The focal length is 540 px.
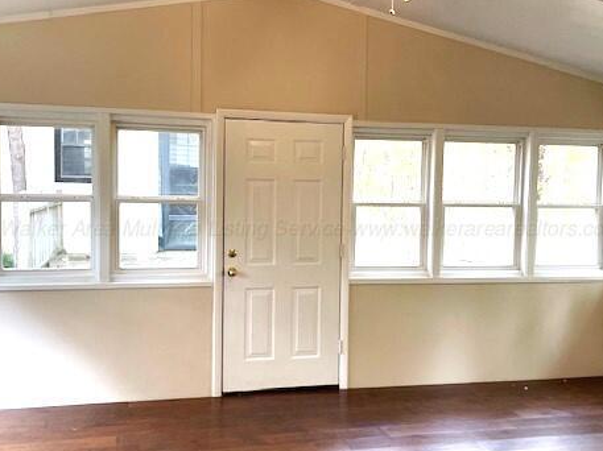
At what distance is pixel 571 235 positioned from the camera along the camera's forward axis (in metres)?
4.54

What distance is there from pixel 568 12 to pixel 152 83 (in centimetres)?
264

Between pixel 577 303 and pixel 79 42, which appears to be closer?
pixel 79 42

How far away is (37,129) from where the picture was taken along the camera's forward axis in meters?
3.48

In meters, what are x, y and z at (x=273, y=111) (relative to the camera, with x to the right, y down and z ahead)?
(-0.20, -0.80, 3.77)

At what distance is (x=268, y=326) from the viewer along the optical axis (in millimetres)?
3868

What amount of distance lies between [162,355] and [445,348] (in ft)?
6.97

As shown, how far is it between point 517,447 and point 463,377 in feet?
3.56

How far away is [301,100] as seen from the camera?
383 centimetres

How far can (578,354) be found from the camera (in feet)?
14.6

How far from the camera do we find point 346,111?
12.9 feet

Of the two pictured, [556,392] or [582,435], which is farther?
[556,392]

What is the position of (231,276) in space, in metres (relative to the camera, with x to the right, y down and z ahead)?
(-0.50, 0.36, 3.77)

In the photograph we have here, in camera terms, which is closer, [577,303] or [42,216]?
[42,216]

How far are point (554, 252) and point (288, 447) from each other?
280cm

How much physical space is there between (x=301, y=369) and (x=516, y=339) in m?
1.74

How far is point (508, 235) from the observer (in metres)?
4.40

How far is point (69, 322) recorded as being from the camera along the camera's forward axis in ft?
11.5

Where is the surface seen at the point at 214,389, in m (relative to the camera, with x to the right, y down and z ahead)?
(-0.62, 1.16, 3.77)

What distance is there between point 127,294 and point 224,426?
1.10 metres

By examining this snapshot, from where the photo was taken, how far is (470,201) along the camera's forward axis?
14.0 feet
